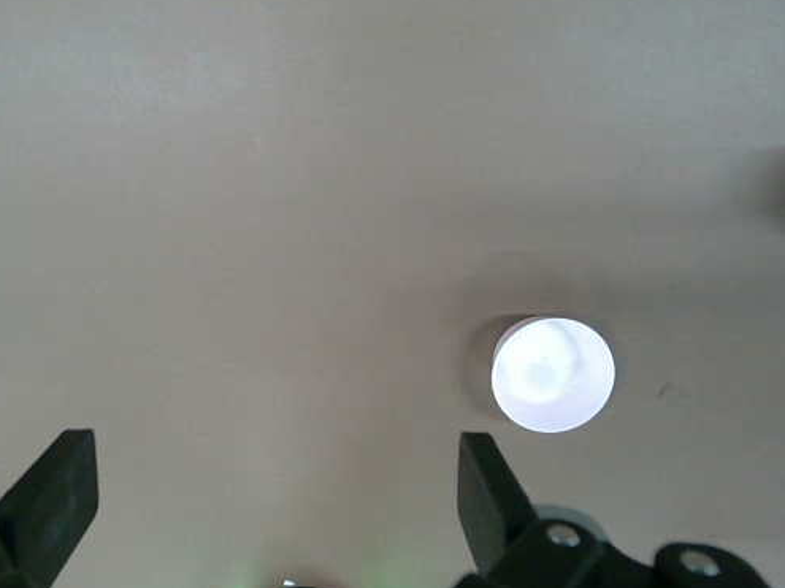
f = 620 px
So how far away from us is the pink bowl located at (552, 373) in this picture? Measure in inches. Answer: 24.9
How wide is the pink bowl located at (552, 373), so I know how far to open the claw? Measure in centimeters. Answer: 12.4
